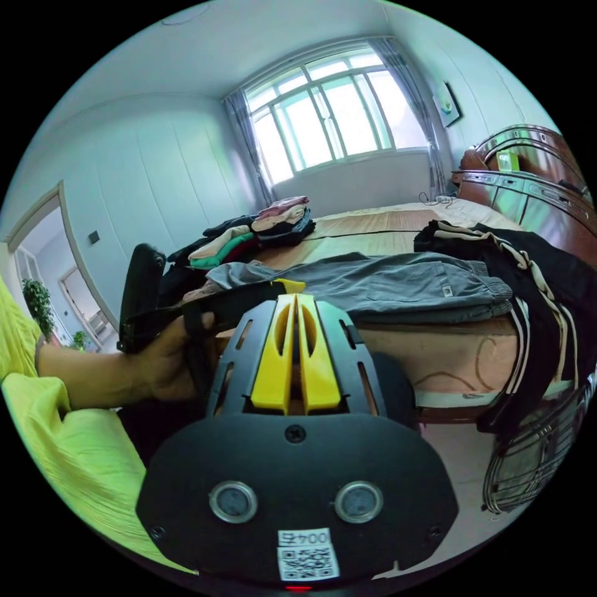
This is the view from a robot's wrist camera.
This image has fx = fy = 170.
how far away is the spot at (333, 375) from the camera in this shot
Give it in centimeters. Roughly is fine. 7 cm
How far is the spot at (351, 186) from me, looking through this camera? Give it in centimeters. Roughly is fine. 203 cm
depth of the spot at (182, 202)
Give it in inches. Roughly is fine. 64 in
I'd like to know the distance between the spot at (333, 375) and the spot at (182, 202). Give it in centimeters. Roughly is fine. 249 cm
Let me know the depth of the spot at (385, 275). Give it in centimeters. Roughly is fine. 50 cm
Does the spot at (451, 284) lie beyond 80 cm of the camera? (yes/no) no
